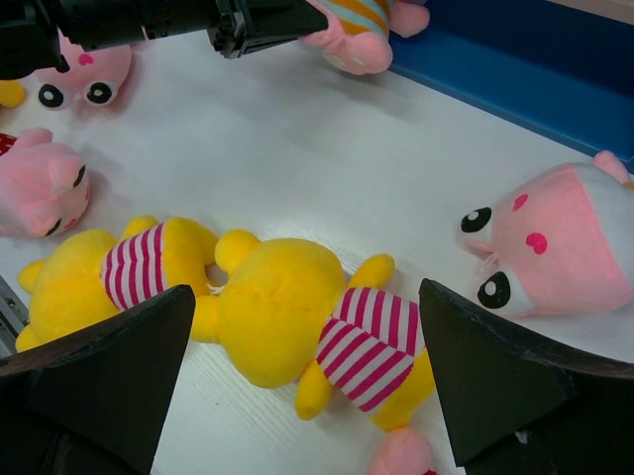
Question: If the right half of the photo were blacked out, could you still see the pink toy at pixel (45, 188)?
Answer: yes

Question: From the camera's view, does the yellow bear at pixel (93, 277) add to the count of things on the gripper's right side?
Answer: no

